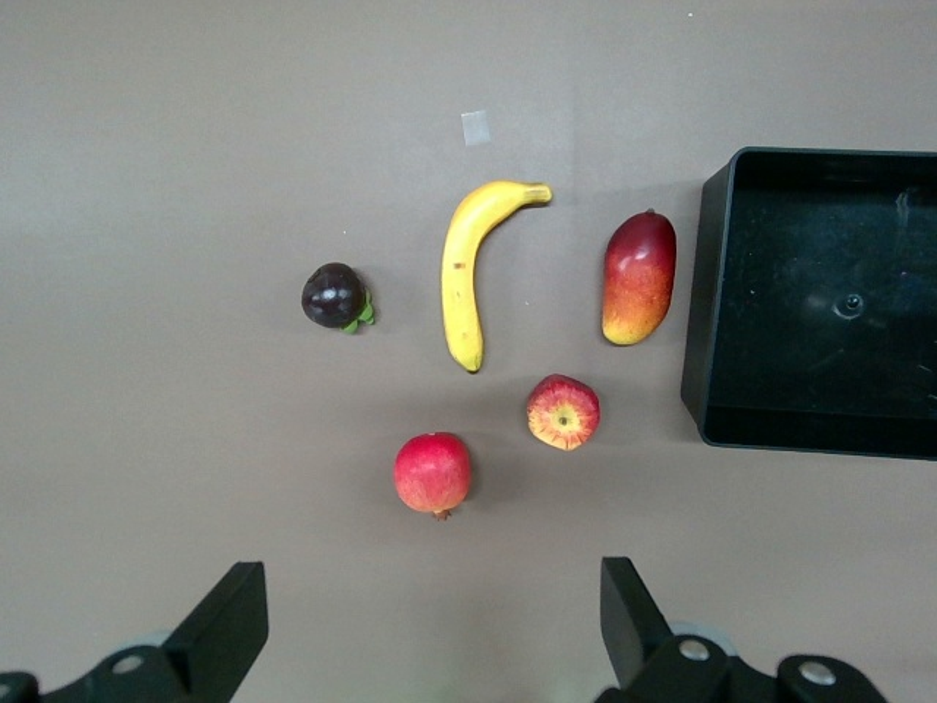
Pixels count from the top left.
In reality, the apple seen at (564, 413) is 6.7 cm wide.
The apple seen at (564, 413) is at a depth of 51.7 cm.
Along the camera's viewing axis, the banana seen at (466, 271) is 52.8 cm out.
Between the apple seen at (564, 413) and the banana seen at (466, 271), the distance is 15.9 cm.
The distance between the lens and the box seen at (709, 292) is 47.8 cm.
